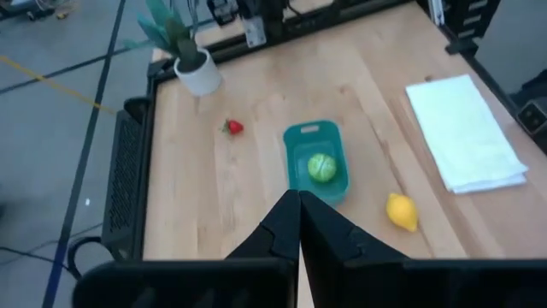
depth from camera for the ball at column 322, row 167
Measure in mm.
It's 480 mm away.
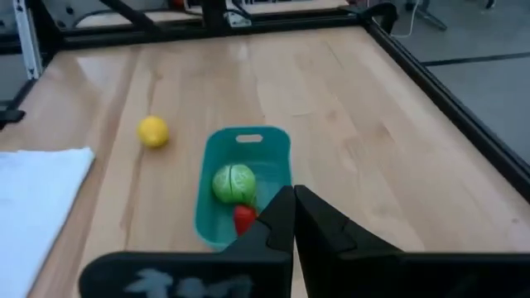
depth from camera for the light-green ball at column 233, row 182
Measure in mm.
It's 305 mm away.
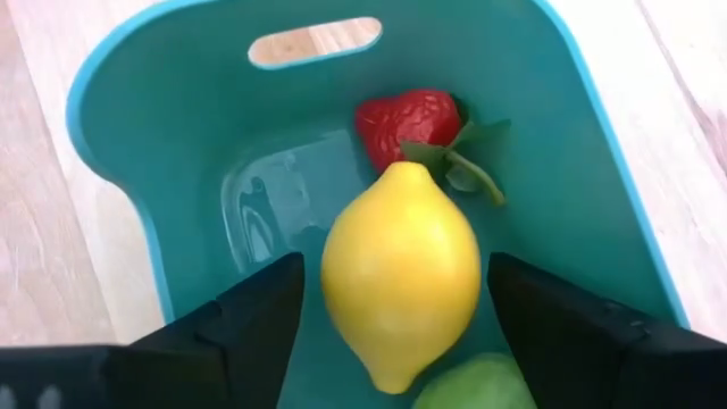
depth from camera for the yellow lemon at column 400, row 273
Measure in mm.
It's 85 mm away.
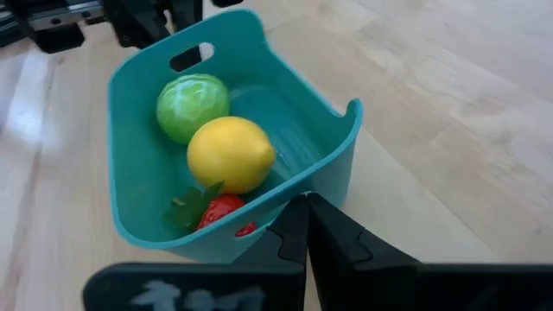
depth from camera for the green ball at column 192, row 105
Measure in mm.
It's 172 mm away.
